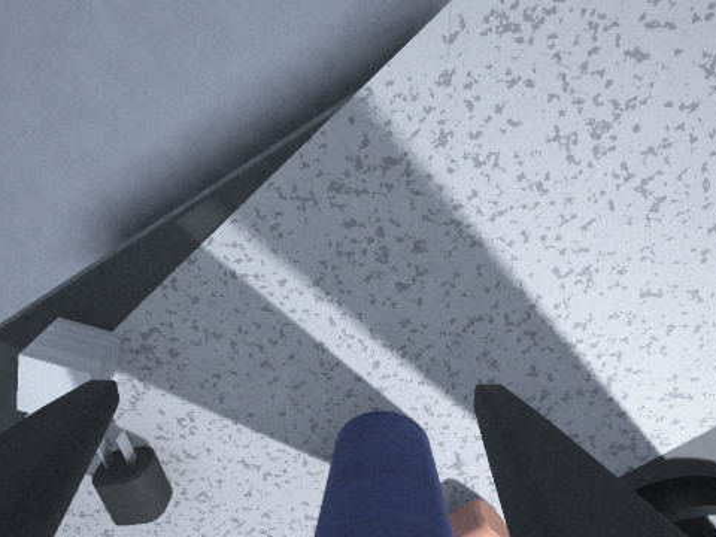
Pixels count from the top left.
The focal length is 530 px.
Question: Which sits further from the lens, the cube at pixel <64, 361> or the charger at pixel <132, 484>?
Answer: the charger

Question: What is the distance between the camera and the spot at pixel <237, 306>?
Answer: about 0.239 meters

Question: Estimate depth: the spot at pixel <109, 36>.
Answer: about 0.863 meters

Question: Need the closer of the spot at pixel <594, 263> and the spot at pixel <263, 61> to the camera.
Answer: the spot at pixel <594, 263>

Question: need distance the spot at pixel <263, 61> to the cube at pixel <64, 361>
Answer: about 0.758 meters

